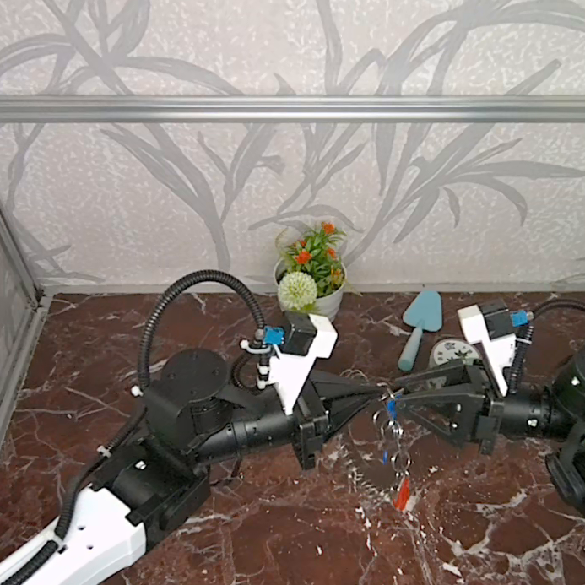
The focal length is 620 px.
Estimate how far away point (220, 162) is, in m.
1.071
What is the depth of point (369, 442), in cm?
101.8
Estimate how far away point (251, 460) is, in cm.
99.8
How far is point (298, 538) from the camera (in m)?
0.911
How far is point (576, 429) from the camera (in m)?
0.602
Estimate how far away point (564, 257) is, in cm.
124.5
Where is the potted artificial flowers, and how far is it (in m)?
(310, 276), 1.051 m
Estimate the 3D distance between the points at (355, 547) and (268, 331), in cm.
48.8
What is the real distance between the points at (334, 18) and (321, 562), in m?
0.781
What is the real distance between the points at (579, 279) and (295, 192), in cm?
62.2
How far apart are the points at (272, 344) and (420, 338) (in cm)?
63.7
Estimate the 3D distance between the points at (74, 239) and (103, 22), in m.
0.430
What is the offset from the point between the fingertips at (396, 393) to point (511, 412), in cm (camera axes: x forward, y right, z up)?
-3.3, 11.2, -1.6
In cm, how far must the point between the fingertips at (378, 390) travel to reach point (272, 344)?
13.7
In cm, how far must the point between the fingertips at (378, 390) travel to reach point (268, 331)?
15.2
